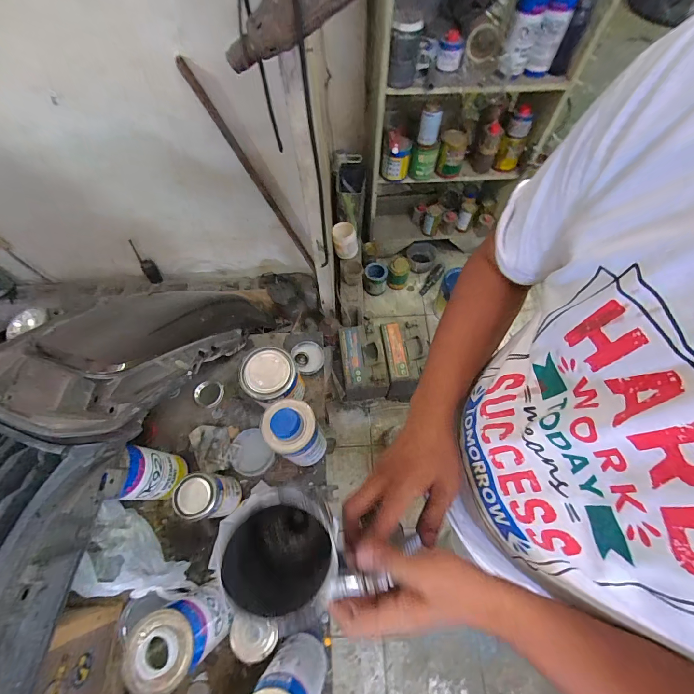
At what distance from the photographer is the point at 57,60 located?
0.78 meters

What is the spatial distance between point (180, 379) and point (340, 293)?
0.94m

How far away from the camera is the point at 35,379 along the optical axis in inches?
19.18

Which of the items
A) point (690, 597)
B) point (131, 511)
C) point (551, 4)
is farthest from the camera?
point (551, 4)

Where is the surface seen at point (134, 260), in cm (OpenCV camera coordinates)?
(-94.3, -38.4, 147.4)

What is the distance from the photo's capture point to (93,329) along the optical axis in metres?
0.70

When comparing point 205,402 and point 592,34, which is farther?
point 592,34

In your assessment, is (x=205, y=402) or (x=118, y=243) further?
(x=118, y=243)

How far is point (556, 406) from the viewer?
27.1cm

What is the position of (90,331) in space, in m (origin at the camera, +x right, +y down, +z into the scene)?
(-0.536, -0.033, 0.696)

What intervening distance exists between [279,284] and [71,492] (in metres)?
1.14

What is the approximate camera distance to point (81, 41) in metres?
0.73

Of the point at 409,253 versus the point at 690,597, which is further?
the point at 409,253

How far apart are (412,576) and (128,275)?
1720 mm

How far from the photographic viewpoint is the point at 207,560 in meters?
0.61

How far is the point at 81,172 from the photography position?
3.522 feet

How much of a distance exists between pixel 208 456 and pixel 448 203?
1.60 meters

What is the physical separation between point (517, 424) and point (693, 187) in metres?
0.20

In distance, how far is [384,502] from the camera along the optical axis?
1.062 ft

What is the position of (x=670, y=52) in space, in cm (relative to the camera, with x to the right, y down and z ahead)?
(18.8, -17.1, 19.4)

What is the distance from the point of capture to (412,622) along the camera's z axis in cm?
27.4

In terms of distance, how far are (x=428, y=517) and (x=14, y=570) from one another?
1.539ft

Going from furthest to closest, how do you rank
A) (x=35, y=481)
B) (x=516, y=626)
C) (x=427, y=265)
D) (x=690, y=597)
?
(x=427, y=265)
(x=35, y=481)
(x=516, y=626)
(x=690, y=597)
